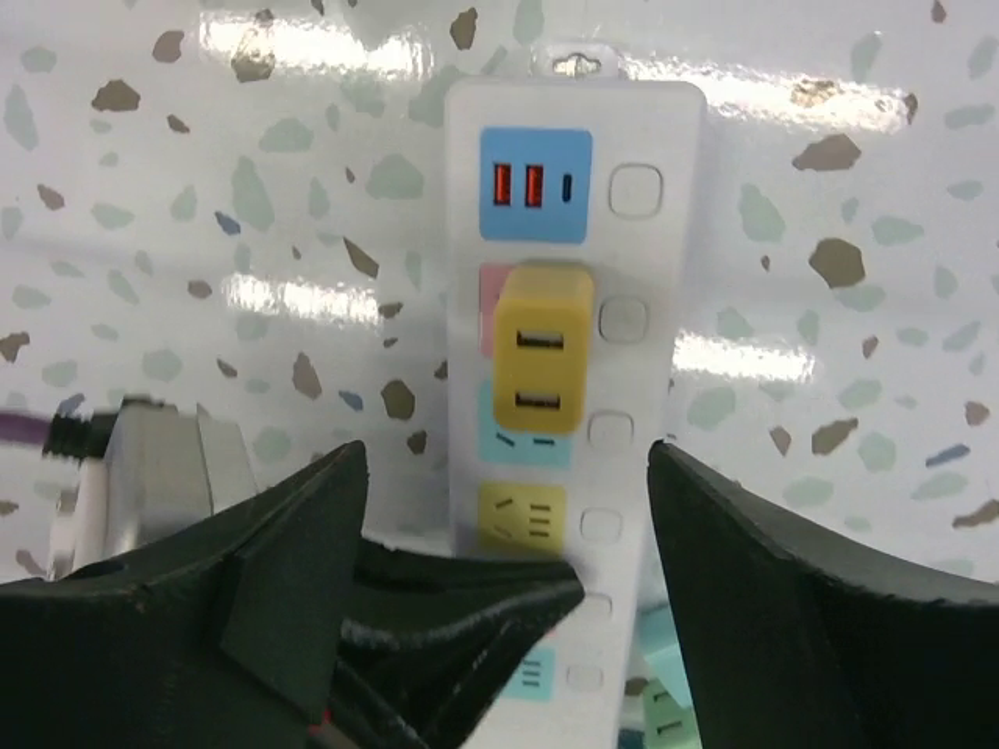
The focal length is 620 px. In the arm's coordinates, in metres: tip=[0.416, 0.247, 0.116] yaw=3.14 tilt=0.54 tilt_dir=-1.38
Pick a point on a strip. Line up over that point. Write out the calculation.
Strip: at (645, 259)
Going straight down, the gripper lands at: (517, 417)
Offset right in the image ≈ 0.036 m
Offset up in the image ≈ 0.038 m
Image right, in the arm's axes = (cos(yaw), sin(yaw)) = (cos(3.14), sin(3.14)) = (-1.000, 0.002)
Image up, in the arm's axes = (-sin(yaw), cos(yaw)) = (-0.002, -1.000)
Move = offset right × image right + offset up × image up = 0.036 × (-1.000, 0.002) + 0.038 × (-0.002, -1.000) = (-0.036, -0.038) m
New position = tip + move = (0.416, 0.247) + (-0.036, -0.038) = (0.380, 0.209) m
Length of the move = √((-0.036)² + (-0.038)²) = 0.052 m
Lined up to begin with (within 0.02 m)? 0.052 ≥ 0.02, so no
